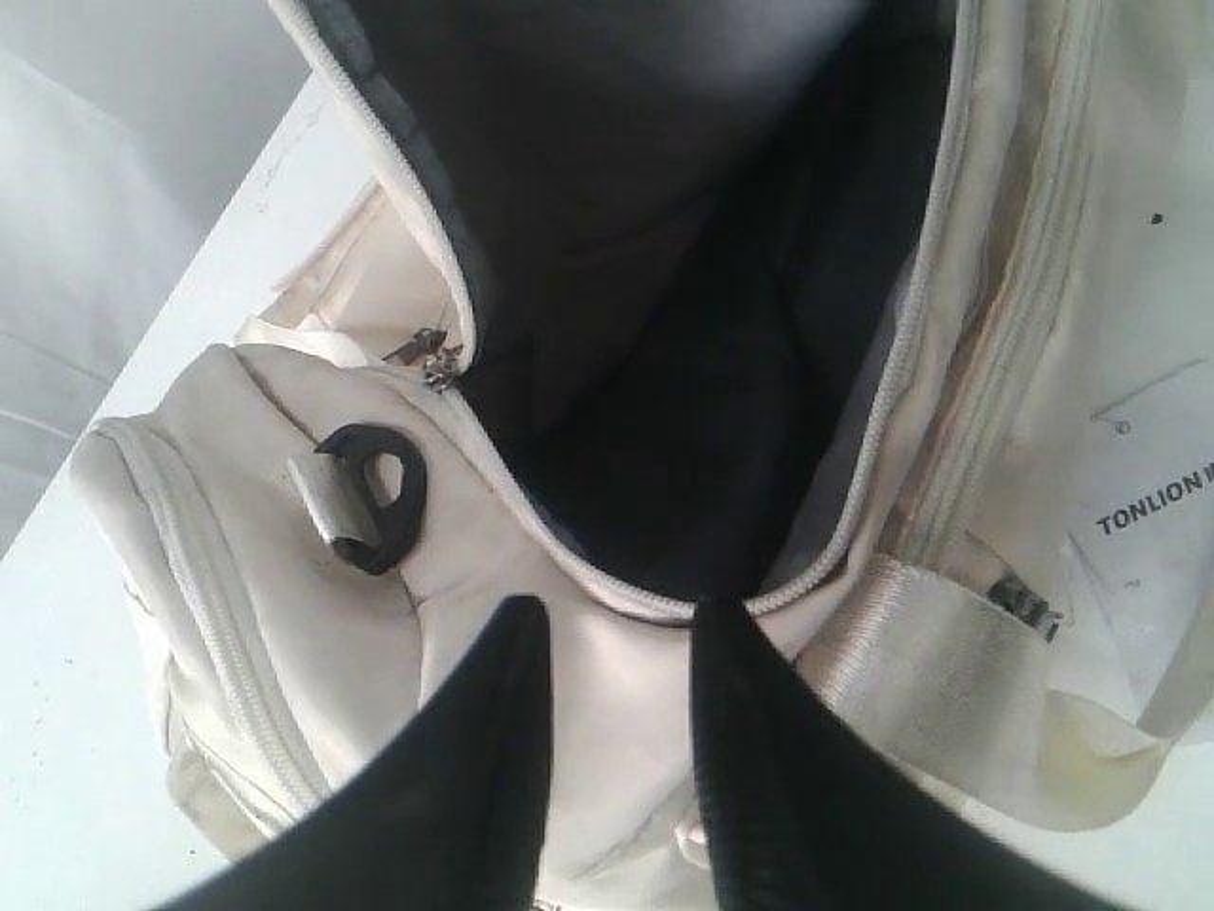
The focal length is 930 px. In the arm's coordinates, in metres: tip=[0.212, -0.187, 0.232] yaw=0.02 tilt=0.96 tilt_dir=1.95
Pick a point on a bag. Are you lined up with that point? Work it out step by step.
Bag: pixel (528, 397)
Going straight down, the gripper lands at: (938, 832)
Gap right in the picture ≈ -0.118 m
Gap up in the picture ≈ 0.154 m
Picture right, in the arm's axes = (cos(yaw), sin(yaw)) = (cos(0.02), sin(0.02)) = (1.000, 0.020)
Picture up, in the arm's axes = (-sin(yaw), cos(yaw)) = (-0.020, 1.000)
Move = gap right × picture right + gap up × picture up = -0.118 × (1.000, 0.020) + 0.154 × (-0.020, 1.000) = (-0.121, 0.152) m
Target = tip + move = (0.212, -0.187) + (-0.121, 0.152) = (0.091, -0.035) m
Distance to move = √((-0.121)² + 0.152²) = 0.194 m
Lined up (within 0.02 m)? 0.194 ≥ 0.02, so no
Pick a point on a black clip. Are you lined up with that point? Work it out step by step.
Black clip: pixel (355, 445)
Going straight down, the gripper lands at: (938, 832)
Gap right in the picture ≈ -0.113 m
Gap up in the picture ≈ 0.088 m
Picture right, in the arm's axes = (cos(yaw), sin(yaw)) = (cos(0.02), sin(0.02)) = (1.000, 0.020)
Picture up, in the arm's axes = (-sin(yaw), cos(yaw)) = (-0.020, 1.000)
Move = gap right × picture right + gap up × picture up = -0.113 × (1.000, 0.020) + 0.088 × (-0.020, 1.000) = (-0.115, 0.086) m
Target = tip + move = (0.212, -0.187) + (-0.115, 0.086) = (0.097, -0.101) m
Distance to move = √((-0.115)² + 0.086²) = 0.144 m
Lined up (within 0.02 m)? 0.144 ≥ 0.02, so no
